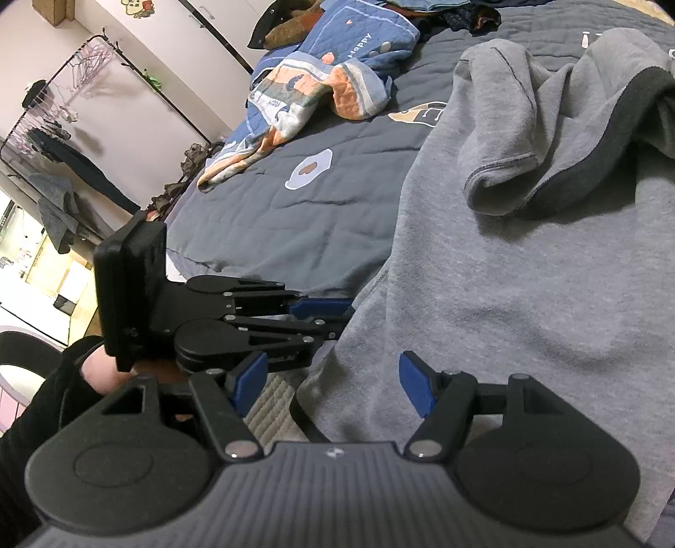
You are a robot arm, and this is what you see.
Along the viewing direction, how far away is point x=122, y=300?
14.6cm

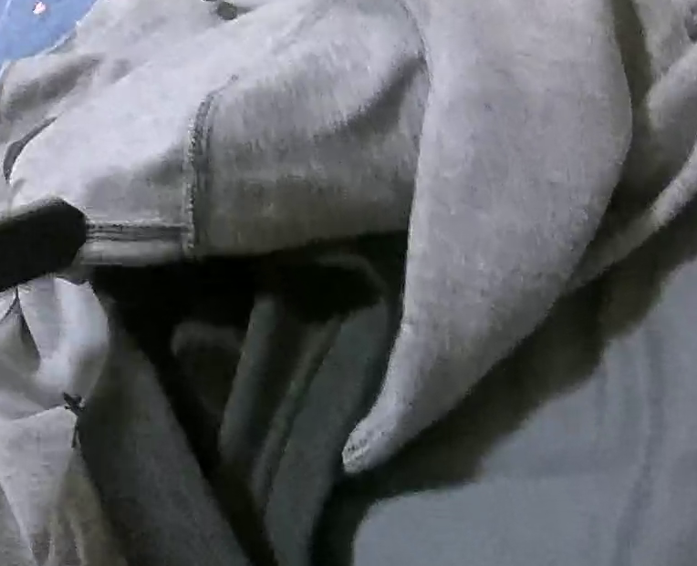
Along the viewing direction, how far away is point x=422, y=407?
16.0cm

